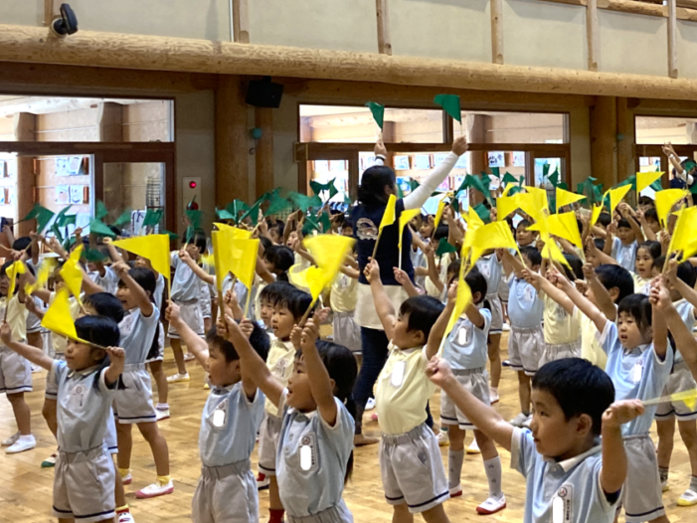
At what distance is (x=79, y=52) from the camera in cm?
774

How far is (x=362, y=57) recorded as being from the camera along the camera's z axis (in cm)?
943

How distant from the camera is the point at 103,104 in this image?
986 cm

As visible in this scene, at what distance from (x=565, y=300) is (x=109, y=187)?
7396 mm

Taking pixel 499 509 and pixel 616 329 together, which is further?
pixel 499 509

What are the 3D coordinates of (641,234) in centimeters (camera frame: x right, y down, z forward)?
(238, -22, 813)

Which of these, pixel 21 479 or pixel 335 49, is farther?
pixel 335 49

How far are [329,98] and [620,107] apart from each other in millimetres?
5066

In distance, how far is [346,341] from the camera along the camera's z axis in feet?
24.7

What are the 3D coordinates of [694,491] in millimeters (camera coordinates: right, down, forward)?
(1714, 1143, 4925)

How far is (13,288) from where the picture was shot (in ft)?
18.6

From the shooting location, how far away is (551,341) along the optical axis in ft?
19.7

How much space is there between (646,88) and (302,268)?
7379mm

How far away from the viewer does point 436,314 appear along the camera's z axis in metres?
3.92

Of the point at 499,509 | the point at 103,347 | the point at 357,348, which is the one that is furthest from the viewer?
the point at 357,348

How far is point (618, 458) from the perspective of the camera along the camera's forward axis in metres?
2.20

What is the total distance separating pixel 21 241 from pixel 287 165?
3.70 m

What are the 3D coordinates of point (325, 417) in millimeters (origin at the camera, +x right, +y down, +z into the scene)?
(-68, 464, 2914)

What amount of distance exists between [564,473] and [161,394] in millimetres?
5203

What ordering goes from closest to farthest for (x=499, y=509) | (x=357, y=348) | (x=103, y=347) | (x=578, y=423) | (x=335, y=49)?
(x=578, y=423) < (x=103, y=347) < (x=499, y=509) < (x=357, y=348) < (x=335, y=49)

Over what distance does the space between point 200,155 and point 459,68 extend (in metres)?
2.89

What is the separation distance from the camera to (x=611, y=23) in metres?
11.8

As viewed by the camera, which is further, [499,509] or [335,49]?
[335,49]
